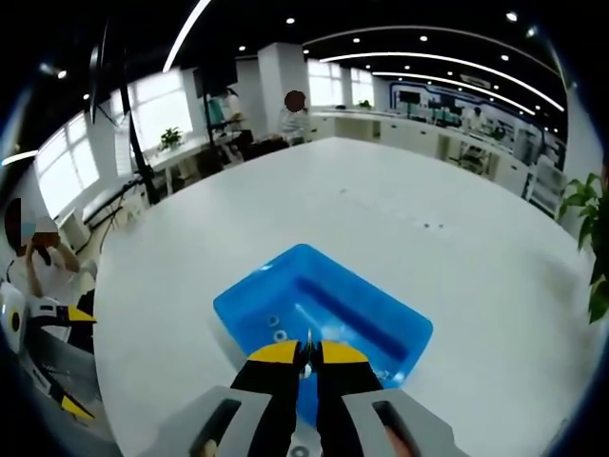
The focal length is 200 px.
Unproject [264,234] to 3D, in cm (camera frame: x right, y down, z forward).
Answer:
(-7.1, -1.7, 33.5)

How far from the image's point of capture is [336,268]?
0.198m

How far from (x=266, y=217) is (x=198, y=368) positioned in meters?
0.285

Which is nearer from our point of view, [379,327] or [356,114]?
[379,327]

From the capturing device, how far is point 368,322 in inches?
7.47

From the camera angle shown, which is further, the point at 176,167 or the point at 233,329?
the point at 176,167

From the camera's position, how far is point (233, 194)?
0.479 meters

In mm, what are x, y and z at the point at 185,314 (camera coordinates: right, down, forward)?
(-159, 91, 218)

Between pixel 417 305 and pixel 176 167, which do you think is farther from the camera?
pixel 176 167

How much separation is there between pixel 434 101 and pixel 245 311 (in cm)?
623.1

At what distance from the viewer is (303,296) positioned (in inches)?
9.09

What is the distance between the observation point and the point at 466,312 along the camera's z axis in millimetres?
181

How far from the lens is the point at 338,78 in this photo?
4311mm

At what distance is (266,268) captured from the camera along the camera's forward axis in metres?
0.204

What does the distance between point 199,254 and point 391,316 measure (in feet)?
0.987

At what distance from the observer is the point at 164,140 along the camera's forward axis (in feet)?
6.835

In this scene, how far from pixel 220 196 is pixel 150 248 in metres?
0.225

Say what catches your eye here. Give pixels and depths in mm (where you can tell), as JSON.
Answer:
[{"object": "container", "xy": [334, 314], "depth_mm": 209}, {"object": "tweezers", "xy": [308, 345]}]
